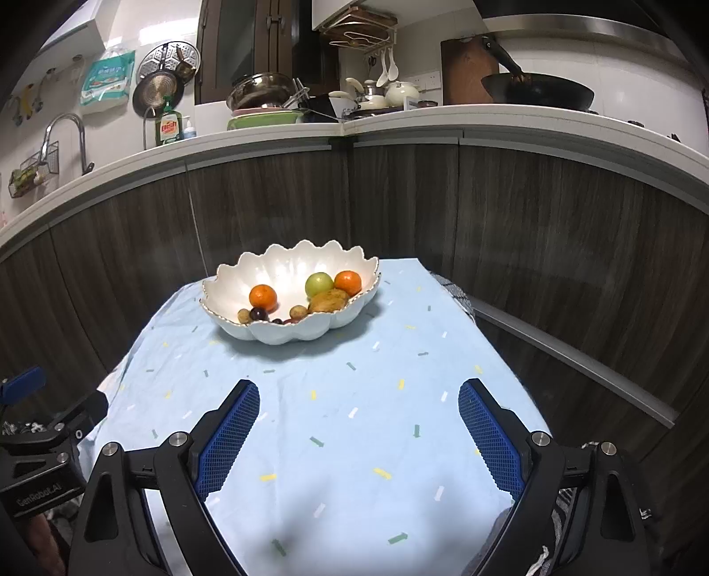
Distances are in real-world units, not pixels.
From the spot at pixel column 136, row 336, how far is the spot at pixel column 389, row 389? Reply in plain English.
66.3 cm or so.
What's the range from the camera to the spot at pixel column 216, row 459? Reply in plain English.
6.8 cm from the camera.
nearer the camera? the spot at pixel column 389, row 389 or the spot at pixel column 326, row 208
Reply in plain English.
Pretty sure it's the spot at pixel column 389, row 389.
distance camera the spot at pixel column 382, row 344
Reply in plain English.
It's 35.3 cm away.
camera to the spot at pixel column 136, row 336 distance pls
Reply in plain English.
Roughly 53.5 cm.
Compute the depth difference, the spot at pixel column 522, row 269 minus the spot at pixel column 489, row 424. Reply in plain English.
34.0 cm more distance.
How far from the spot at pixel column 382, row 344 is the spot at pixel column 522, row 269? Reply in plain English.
29.1 cm or so.
